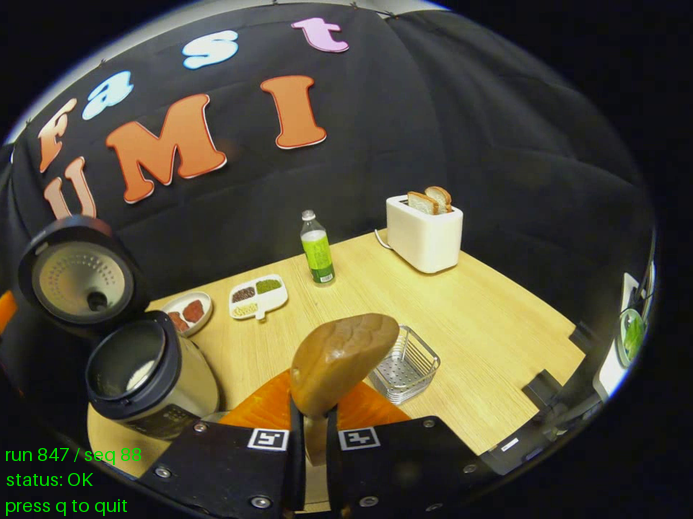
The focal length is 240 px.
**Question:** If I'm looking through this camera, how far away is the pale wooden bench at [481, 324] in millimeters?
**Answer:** approximately 377 mm

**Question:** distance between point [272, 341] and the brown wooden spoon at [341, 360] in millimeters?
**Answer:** approximately 402 mm

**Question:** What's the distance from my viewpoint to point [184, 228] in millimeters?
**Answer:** approximately 574 mm

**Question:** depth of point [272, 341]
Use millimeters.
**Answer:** approximately 418 mm

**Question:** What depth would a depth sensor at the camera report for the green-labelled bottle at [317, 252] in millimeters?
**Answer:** approximately 513 mm

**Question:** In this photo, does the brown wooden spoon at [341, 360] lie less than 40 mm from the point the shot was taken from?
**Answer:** no

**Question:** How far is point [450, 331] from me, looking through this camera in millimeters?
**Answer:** approximately 380 mm

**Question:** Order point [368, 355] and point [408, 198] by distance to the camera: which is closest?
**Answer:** point [368, 355]

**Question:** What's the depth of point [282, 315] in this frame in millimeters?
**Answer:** approximately 488 mm

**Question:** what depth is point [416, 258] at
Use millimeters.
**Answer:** approximately 549 mm

